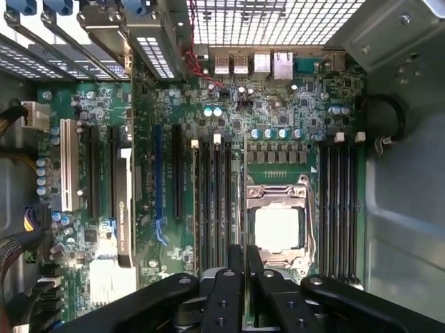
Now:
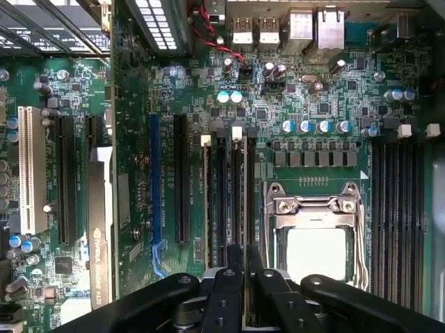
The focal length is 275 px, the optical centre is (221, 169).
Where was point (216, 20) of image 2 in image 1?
[202, 58]
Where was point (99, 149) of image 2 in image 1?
[122, 150]
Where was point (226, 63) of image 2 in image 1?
[209, 87]
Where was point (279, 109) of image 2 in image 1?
[250, 121]
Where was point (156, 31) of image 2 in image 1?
[157, 66]
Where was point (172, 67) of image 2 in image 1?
[171, 89]
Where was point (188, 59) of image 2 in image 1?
[182, 83]
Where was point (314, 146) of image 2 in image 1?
[276, 148]
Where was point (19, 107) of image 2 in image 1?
[61, 120]
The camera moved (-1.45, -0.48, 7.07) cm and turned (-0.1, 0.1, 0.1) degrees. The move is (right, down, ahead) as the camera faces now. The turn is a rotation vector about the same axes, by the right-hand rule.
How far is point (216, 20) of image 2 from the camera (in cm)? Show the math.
In image 1: (202, 58)
Lens distortion: small
With the camera's turn undone = (202, 58) rotated by (0.1, -0.1, -0.1) degrees = (201, 57)
Shift in y = 57 - 20 = 37 px
Pixels from centre = 57 - 169 = -112 px
Depth = (focal length * move down - pixels from centre * move ahead) / shift = (275 * (-0.48) - (-112) * 7.07) / 37 = (-132 - (-791.84)) / 37 = 659.84 / 37 = 17.8 cm
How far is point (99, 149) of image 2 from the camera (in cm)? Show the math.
In image 1: (122, 150)
Lens distortion: small
With the camera's turn undone = (122, 150) rotated by (0.1, -0.1, -0.1) degrees = (121, 150)
Shift in x = 121 - 99 = 22 px
Pixels from centre = 121 - 221 = -100 px
Depth = (focal length * move right - pixels from centre * move ahead) / shift = (275 * (-1.45) - (-100) * 7.07) / 22 = (-398.75 - (-707)) / 22 = 308.25 / 22 = 14.0 cm
